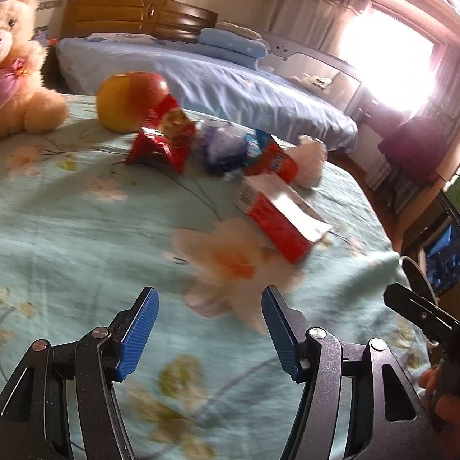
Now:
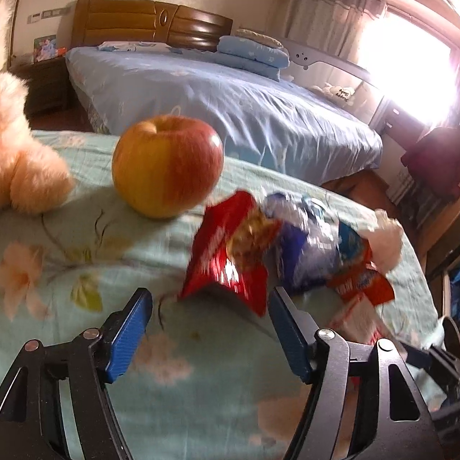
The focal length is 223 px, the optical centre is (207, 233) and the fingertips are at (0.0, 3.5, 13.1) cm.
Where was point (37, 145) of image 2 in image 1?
[47, 90]
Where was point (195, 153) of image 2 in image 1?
[145, 84]
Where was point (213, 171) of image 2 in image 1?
[156, 96]
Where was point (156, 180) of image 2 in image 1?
[120, 100]
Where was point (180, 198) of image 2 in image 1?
[135, 112]
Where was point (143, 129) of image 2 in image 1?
[116, 76]
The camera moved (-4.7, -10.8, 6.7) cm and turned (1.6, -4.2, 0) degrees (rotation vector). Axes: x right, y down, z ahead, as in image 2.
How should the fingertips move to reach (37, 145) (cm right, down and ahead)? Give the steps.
In image 1: (47, 90)
Lens distortion: too large to triangulate
Estimated depth ≈ 14.6 cm
Right of the camera ≈ -15.5 cm
Down from the camera ≈ -8.0 cm
Offset = (right, down, depth) − fingertips = (-15.5, -8.0, 14.6) − (0.0, 3.5, 13.1) = (-15.5, -11.5, 1.5) cm
Would closing now pinch that exact spot? no
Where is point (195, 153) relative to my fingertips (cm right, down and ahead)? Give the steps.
In image 1: (145, 84)
Lens distortion: too large to triangulate
Estimated depth ≈ 14.7 cm
Right of the camera ≈ -0.8 cm
Down from the camera ≈ -5.6 cm
Offset = (right, down, depth) − fingertips = (-0.8, -5.6, 14.7) − (0.0, 3.5, 13.1) = (-0.8, -9.1, 1.6) cm
Would closing now pinch that exact spot? no
